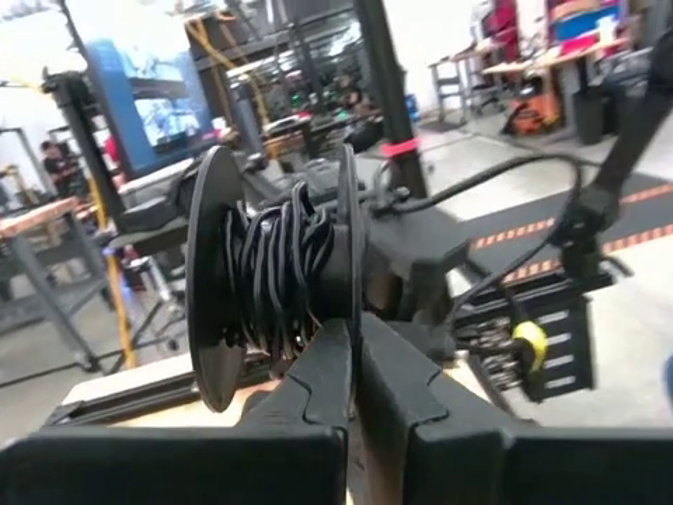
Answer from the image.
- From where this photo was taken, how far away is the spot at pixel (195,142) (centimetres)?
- 132.8 cm.
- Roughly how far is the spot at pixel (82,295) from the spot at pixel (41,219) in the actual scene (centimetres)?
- 60.2 cm.
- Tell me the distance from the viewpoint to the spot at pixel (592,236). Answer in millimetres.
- 732 mm.
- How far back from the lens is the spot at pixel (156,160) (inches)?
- 41.6 in.
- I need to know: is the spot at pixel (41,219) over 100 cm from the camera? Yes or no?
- Yes.
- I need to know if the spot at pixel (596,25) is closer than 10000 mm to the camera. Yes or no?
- Yes.
